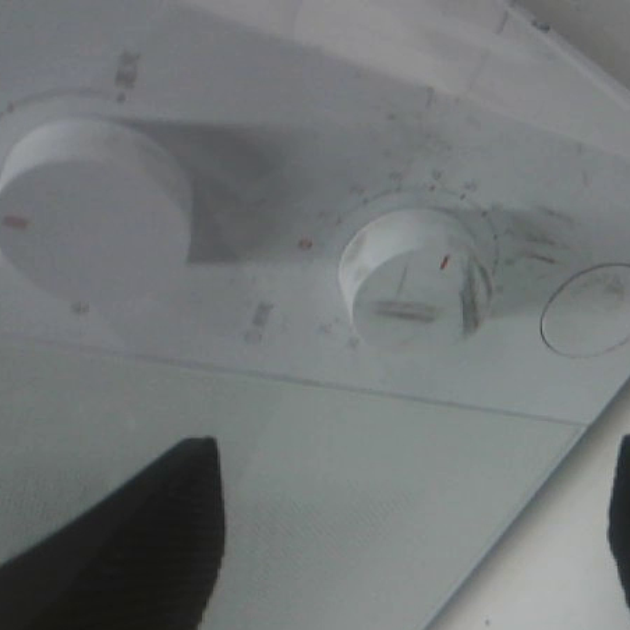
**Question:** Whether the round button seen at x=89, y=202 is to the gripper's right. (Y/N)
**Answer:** N.

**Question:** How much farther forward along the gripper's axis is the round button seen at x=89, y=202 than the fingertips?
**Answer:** About 3.1 centimeters.

